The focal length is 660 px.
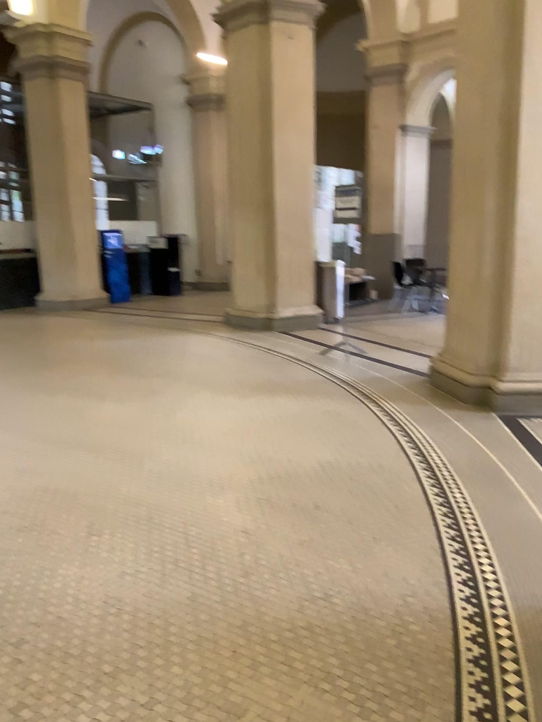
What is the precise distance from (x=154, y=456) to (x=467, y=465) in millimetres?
1872

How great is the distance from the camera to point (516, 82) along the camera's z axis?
4553mm

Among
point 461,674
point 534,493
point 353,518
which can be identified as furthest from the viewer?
point 534,493

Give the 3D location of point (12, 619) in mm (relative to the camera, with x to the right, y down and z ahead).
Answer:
(-941, 942, 2384)

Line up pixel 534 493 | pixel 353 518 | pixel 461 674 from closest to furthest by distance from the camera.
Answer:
pixel 461 674
pixel 353 518
pixel 534 493

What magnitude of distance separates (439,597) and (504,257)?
3040 millimetres

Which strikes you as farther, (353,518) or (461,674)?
(353,518)

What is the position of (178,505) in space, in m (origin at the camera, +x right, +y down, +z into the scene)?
(-0.47, 0.74, 3.33)

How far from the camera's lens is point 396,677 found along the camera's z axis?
6.71 ft

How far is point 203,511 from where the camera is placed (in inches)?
128

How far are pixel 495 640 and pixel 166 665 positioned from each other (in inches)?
43.3

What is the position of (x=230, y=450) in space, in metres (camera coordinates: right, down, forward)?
(-0.25, 0.56, 4.12)

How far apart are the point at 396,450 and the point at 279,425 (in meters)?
0.88

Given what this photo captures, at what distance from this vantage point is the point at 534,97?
4548mm

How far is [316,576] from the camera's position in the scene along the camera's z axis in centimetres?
264

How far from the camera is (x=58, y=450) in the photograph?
13.7 ft

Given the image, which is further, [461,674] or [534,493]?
[534,493]

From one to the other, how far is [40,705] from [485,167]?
446cm

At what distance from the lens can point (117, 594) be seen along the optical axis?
2.53 meters

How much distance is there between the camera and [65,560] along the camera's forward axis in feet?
9.17

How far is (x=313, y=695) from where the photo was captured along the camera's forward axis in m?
1.98

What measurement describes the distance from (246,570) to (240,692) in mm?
726
